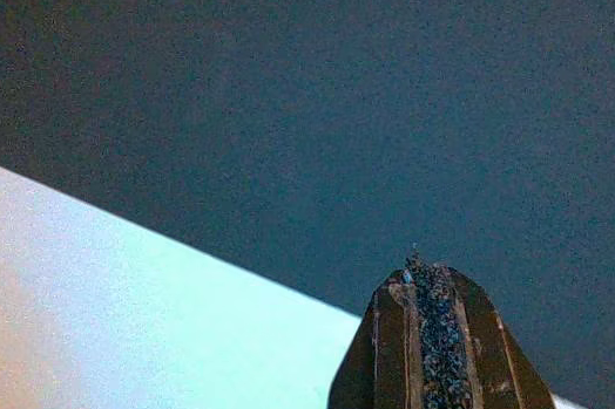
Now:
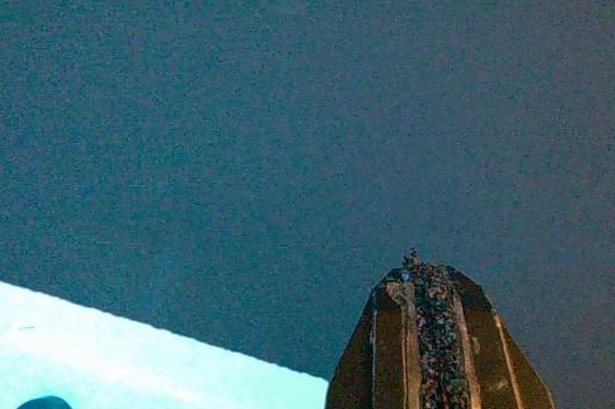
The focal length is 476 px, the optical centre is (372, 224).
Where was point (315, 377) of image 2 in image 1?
hidden
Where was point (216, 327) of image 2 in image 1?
hidden
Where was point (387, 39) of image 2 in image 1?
[580, 133]
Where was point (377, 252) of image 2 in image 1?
[572, 288]
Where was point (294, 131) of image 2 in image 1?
[509, 199]
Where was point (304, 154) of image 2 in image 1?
[517, 215]
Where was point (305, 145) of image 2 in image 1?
[518, 209]
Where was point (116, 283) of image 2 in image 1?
hidden
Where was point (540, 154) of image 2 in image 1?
out of view
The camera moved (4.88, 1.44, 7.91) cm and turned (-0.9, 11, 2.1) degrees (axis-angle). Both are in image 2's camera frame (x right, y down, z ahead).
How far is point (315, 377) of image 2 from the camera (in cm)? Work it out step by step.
Same point in image 1: hidden, so can't triangulate
Estimated depth ≈ 14.6 cm
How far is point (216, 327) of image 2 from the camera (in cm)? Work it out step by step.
Same point in image 1: hidden, so can't triangulate
Estimated depth ≈ 15.2 cm
